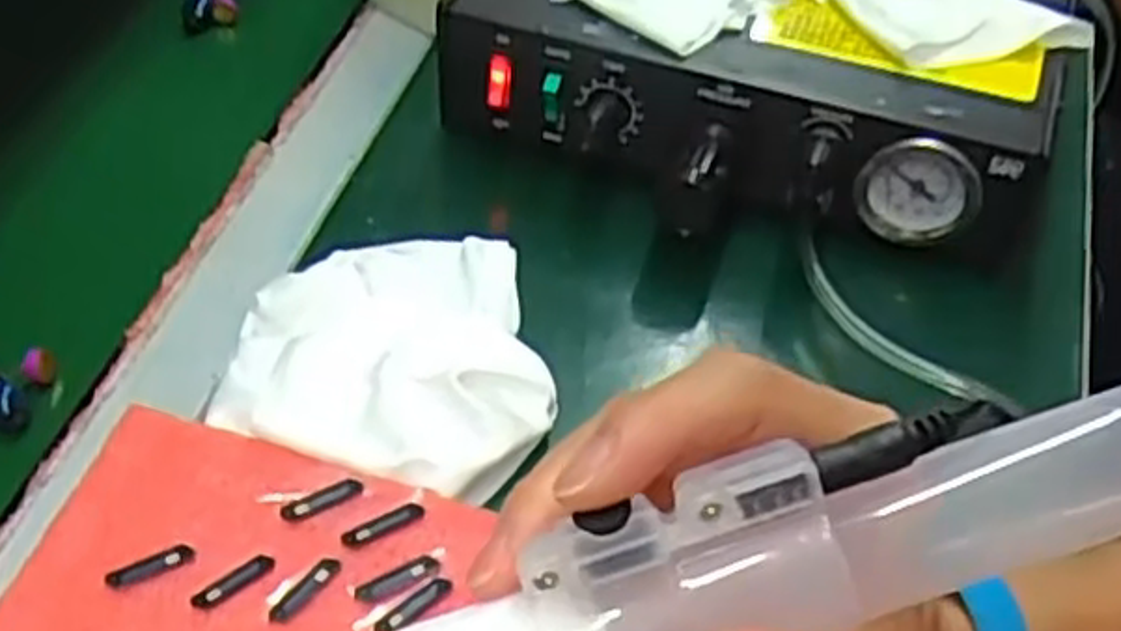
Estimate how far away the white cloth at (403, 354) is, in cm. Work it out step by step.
Opposite edges: (206, 409), (559, 406)
Real span ≈ 12.5 cm
Span in the image = √((559 − 206)² + (409 − 406)²) = 353 px
Focal length ≈ 1200 px
Distance = focal length × real span ÷ span in the image = 1200 × 12.5 ÷ 353 = 42.5 cm
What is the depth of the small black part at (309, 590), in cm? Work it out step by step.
Opposite edges: (272, 622), (336, 559)
Real span ≈ 2.7 cm
Span in the image = √((336 − 272)² + (622 − 559)²) = 90 px
Distance = focal length × real span ÷ span in the image = 1200 × 2.7 ÷ 90 = 36.0 cm
